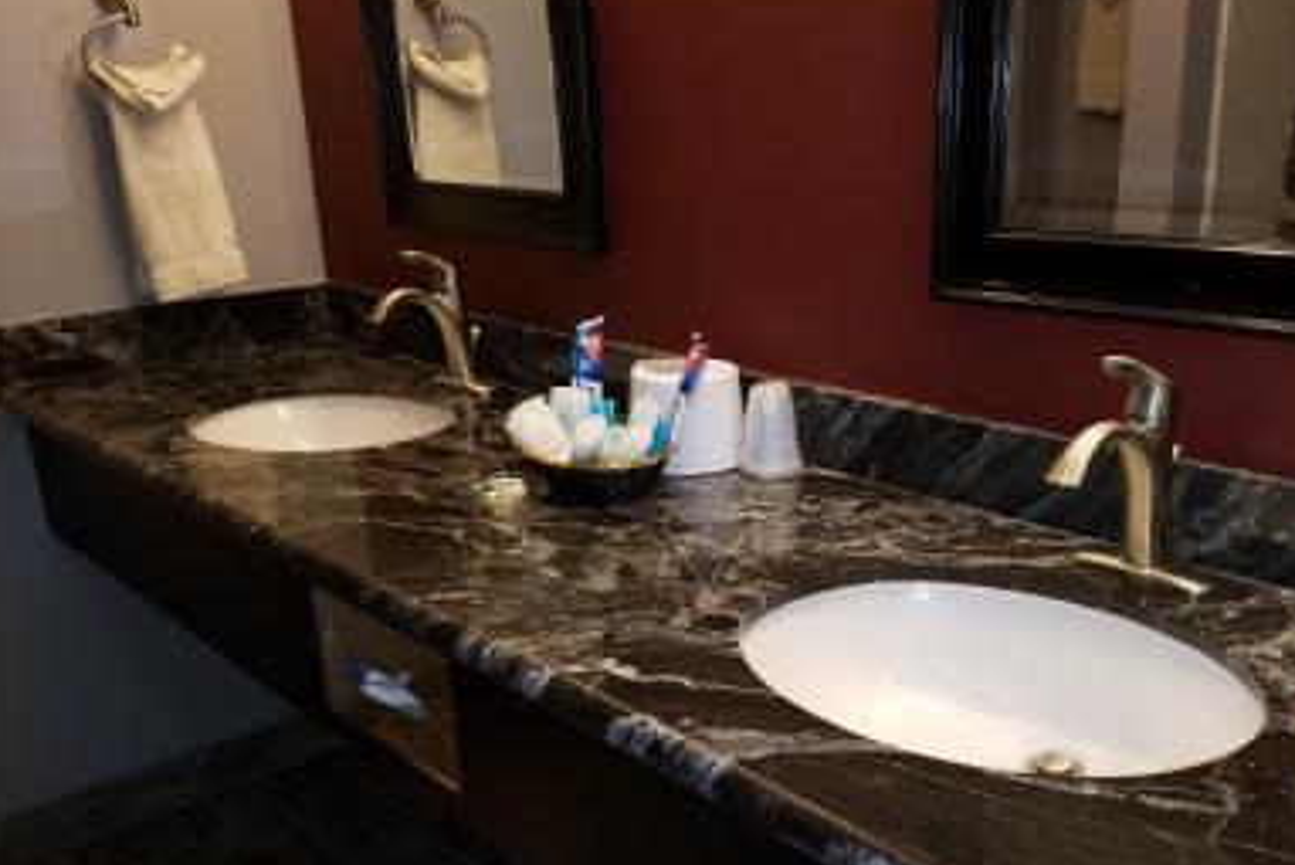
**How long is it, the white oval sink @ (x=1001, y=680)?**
43.2 cm

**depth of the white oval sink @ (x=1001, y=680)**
158.1 cm

